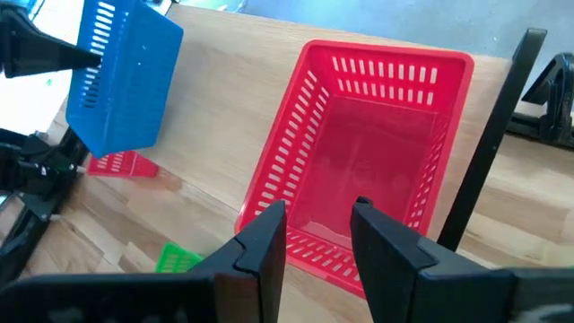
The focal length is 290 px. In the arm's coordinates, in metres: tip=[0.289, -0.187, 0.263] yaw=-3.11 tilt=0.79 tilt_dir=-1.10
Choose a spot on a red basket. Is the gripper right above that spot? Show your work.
Red basket: at (361, 135)
Spot straight below the gripper: (370, 238)
Gap right in the picture ≈ 0.002 m
Gap up in the picture ≈ 0.081 m
Picture right, in the arm's axes = (cos(yaw), sin(yaw)) = (cos(-3.11), sin(-3.11)) = (-1.000, -0.032)
Picture up, in the arm's axes = (-sin(yaw), cos(yaw)) = (0.032, -1.000)
Move = gap right · picture right + gap up · picture up = 0.002 · (-1.000, -0.032) + 0.081 · (0.032, -1.000) = (0.001, -0.081) m
Target = tip + move = (0.289, -0.187) + (0.001, -0.081) = (0.290, -0.268) m
Length of the move = √(0.001² + (-0.081)²) = 0.081 m
Lined up (within 0.02 m)? 0.081 ≥ 0.02, so no
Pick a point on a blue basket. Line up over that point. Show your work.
Blue basket: at (118, 91)
Spot straight below the gripper: (370, 238)
Gap right in the picture ≈ -0.205 m
Gap up in the picture ≈ 0.135 m
Picture right, in the arm's axes = (cos(yaw), sin(yaw)) = (cos(-3.11), sin(-3.11)) = (-1.000, -0.032)
Picture up, in the arm's axes = (-sin(yaw), cos(yaw)) = (0.032, -1.000)
Move = gap right · picture right + gap up · picture up = -0.205 · (-1.000, -0.032) + 0.135 · (0.032, -1.000) = (0.209, -0.128) m
Target = tip + move = (0.289, -0.187) + (0.209, -0.128) = (0.498, -0.315) m
Length of the move = √(0.209² + (-0.128)²) = 0.245 m
Lined up to begin with (within 0.02 m)? 0.245 ≥ 0.02, so no
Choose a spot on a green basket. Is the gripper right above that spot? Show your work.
Green basket: at (178, 260)
Spot straight below the gripper: (370, 238)
Gap right in the picture ≈ -0.295 m
Gap up in the picture ≈ -0.012 m
Picture right, in the arm's axes = (cos(yaw), sin(yaw)) = (cos(-3.11), sin(-3.11)) = (-1.000, -0.032)
Picture up, in the arm's axes = (-sin(yaw), cos(yaw)) = (0.032, -1.000)
Move = gap right · picture right + gap up · picture up = -0.295 · (-1.000, -0.032) + (-0.012) · (0.032, -1.000) = (0.295, 0.021) m
Target = tip + move = (0.289, -0.187) + (0.295, 0.021) = (0.584, -0.166) m
Length of the move = √(0.295² + 0.021²) = 0.296 m
Lined up (within 0.02 m)? 0.296 ≥ 0.02, so no
